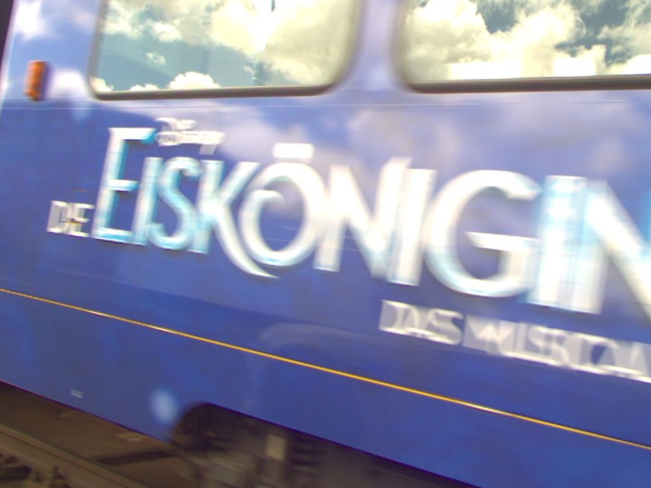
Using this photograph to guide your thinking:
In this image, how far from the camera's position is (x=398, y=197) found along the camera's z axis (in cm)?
217

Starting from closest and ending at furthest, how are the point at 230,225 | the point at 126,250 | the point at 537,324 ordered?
the point at 537,324, the point at 230,225, the point at 126,250

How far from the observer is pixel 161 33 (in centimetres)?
403

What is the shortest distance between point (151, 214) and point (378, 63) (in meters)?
1.10

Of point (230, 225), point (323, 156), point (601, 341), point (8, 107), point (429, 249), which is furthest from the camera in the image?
point (8, 107)

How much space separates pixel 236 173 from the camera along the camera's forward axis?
2.62m

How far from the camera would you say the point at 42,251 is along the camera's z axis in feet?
10.8

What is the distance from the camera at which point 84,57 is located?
3707mm

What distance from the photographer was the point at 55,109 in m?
3.43

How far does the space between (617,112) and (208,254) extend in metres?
1.55

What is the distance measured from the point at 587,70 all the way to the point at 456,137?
45cm

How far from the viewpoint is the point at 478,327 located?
1919 millimetres

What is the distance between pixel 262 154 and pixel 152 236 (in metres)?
0.62

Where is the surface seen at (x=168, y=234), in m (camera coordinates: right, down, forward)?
(-0.61, -0.04, 2.78)

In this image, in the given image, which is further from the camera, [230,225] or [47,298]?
[47,298]

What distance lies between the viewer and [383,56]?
98.4 inches

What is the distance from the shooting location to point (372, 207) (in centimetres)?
223

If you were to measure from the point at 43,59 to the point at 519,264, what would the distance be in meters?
2.72

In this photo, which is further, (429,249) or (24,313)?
(24,313)

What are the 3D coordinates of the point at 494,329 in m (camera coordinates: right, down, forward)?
(0.49, 0.23, 1.89)

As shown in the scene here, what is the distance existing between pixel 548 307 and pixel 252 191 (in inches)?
48.0

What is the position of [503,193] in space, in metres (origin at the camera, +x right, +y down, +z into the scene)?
(0.53, -0.14, 1.96)

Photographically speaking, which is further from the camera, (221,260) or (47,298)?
(47,298)
